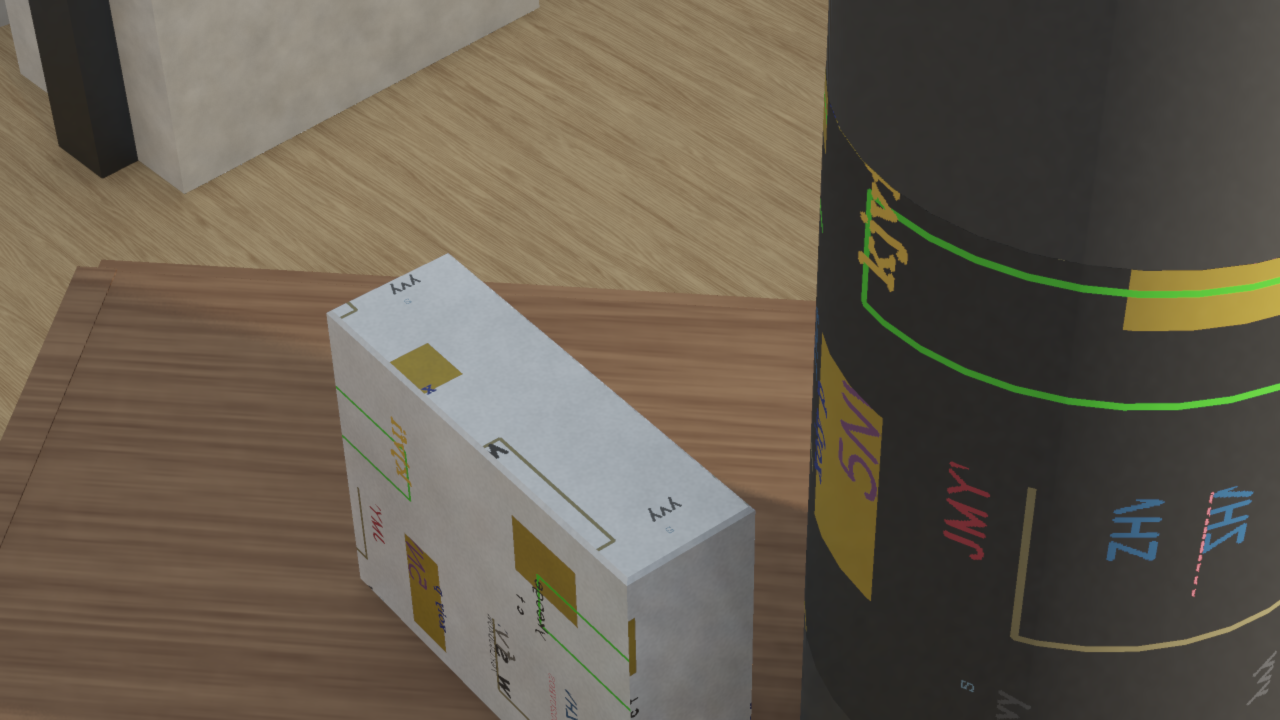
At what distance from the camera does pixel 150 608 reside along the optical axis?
50.3cm

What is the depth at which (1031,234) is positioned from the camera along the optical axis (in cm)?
33.6

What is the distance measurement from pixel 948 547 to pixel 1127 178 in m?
0.08

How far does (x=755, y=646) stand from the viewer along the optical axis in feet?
1.62

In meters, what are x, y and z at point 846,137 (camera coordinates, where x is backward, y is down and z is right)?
(-0.358, -0.032, 0.029)

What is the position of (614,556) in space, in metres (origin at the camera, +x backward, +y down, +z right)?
(-0.412, 0.032, -0.004)

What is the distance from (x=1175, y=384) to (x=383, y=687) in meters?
0.20

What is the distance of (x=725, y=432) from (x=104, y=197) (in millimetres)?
2280

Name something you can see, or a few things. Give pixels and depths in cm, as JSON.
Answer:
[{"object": "box", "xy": [535, 514], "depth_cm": 42.5}]

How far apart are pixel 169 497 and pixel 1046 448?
0.757ft

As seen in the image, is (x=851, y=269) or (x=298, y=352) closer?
(x=851, y=269)

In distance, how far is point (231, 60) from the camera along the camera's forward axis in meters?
2.68

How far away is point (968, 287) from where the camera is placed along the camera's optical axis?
13.67 inches

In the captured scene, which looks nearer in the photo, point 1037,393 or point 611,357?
point 1037,393

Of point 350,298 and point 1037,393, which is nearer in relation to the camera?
point 1037,393

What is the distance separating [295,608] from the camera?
50.3 centimetres

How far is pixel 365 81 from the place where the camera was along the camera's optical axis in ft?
9.32

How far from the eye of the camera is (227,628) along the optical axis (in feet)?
1.64
